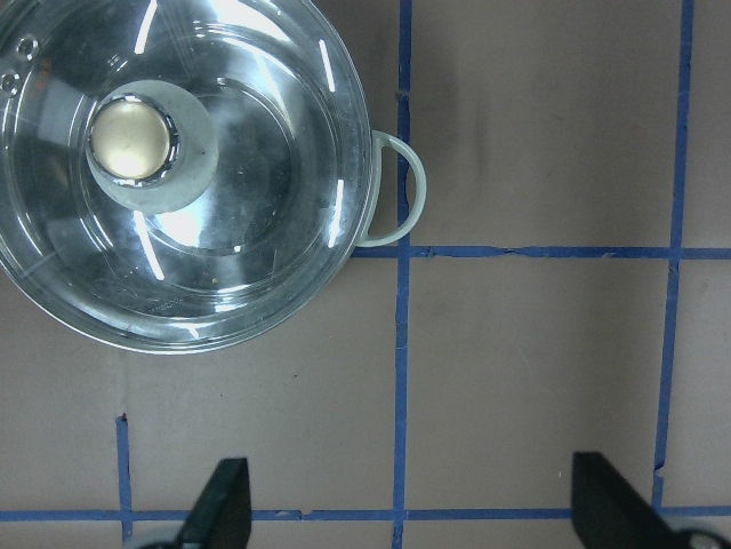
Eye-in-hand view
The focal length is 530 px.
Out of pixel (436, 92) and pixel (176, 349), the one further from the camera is pixel (436, 92).
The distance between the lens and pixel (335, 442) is 46.0 cm.
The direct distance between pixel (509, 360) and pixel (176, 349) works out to 27.6 cm.
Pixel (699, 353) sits 45.9 cm from the camera.
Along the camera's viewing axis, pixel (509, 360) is 45.6 cm out.
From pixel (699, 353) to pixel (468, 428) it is 21.0 cm.
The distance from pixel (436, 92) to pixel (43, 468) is 46.3 cm.
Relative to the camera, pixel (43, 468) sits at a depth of 45.7 cm.
